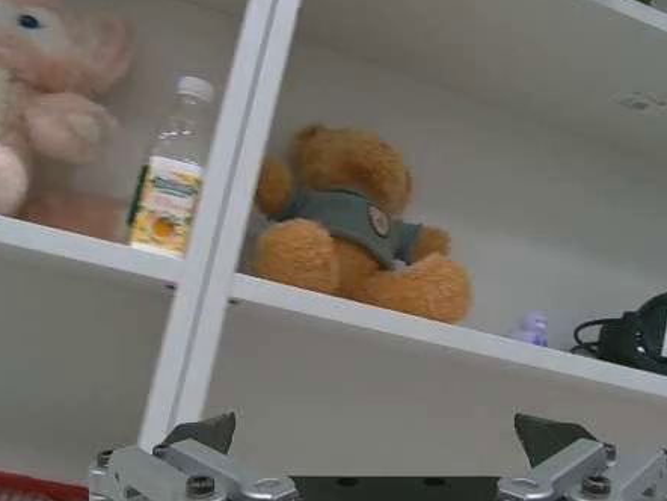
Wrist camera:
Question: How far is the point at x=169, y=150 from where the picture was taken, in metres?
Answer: It's roughly 0.531 metres from the lens.

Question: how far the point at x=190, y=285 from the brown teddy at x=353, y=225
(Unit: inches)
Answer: About 7.9 inches, straight-line.

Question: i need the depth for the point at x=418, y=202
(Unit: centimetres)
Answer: Looks like 73.7 centimetres.

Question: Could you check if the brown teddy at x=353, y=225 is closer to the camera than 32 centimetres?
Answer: no

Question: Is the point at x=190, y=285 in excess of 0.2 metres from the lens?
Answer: yes

